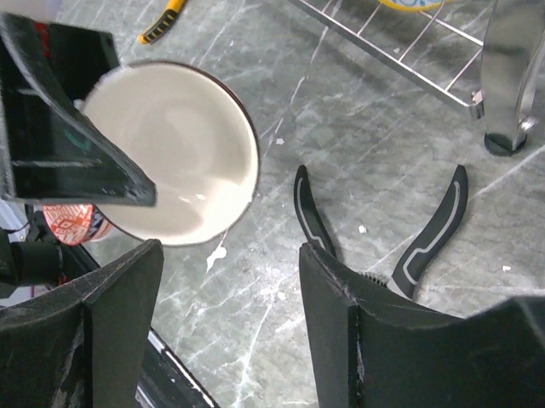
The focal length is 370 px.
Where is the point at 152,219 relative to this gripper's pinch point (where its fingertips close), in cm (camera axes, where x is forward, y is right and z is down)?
(8.2, -6.0, -0.8)

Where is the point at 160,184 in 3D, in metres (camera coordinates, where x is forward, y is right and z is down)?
(0.234, -0.072, -0.012)

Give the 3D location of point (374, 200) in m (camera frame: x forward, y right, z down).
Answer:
(0.301, 0.080, -0.003)

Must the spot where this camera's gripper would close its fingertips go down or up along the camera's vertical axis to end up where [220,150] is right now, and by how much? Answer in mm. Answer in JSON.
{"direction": "up", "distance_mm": 52}

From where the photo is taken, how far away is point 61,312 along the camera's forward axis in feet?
0.237

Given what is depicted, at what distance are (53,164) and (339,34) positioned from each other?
256mm

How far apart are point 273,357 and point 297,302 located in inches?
2.25

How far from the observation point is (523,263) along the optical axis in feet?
0.817

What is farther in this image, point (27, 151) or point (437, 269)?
point (437, 269)

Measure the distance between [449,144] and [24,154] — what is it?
0.912 feet

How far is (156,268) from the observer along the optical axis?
138 millimetres

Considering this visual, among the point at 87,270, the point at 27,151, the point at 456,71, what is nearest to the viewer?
the point at 27,151

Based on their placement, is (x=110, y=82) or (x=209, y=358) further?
(x=209, y=358)

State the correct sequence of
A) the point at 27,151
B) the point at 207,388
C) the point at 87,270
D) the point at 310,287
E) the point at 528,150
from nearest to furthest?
the point at 310,287
the point at 27,151
the point at 528,150
the point at 207,388
the point at 87,270

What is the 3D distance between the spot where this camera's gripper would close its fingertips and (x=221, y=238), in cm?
23.1

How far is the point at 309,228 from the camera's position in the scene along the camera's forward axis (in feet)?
1.033

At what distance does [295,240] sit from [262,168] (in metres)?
0.076

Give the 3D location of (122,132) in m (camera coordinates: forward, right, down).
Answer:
(0.215, -0.090, -0.043)

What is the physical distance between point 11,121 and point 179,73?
93 millimetres

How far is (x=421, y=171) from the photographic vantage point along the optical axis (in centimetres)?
28.5

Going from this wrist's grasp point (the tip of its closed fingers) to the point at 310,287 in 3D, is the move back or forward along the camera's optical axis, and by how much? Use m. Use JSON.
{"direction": "back", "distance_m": 0.021}

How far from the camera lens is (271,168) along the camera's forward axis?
0.352 m

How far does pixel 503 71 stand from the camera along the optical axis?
6.20 inches

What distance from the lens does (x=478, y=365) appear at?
0.044 metres

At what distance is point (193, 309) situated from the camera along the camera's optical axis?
15.26 inches

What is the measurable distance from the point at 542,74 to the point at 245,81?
242 millimetres

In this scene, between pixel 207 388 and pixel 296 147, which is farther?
pixel 207 388
